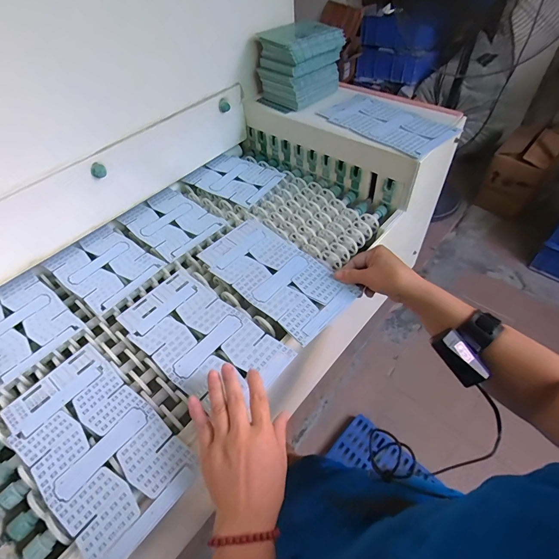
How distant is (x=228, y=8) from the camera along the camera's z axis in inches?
30.05

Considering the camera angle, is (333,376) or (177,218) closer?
(177,218)

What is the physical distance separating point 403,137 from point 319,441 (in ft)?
3.62

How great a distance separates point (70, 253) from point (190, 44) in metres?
0.59

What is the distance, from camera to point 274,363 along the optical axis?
1.448 feet

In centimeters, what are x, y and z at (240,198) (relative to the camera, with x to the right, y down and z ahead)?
(-7.8, -16.1, 67.5)

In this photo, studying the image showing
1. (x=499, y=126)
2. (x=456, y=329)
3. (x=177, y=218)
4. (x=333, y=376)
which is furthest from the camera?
(x=499, y=126)

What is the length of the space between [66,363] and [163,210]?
1.092 feet

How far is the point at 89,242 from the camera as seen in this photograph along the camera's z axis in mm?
617

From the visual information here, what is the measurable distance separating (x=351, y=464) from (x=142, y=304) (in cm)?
99.6

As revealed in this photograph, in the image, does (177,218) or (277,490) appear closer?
(277,490)

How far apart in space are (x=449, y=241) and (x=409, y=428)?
1075 millimetres

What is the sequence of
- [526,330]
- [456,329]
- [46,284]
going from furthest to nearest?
[526,330] > [46,284] > [456,329]

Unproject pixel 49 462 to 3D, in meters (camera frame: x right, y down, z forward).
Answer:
(-0.256, 0.204, 0.377)

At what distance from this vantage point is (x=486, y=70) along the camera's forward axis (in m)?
1.68

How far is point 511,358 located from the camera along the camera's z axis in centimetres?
41.1

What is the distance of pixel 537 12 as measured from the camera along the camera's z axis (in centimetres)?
131.6

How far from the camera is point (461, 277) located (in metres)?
1.72

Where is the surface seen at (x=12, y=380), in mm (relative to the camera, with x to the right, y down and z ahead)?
(-356, 135, 453)

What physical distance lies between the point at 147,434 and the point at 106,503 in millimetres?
71

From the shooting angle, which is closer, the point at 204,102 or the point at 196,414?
the point at 196,414

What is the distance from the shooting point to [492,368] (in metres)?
0.41

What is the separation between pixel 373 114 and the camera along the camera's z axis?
67.7 centimetres
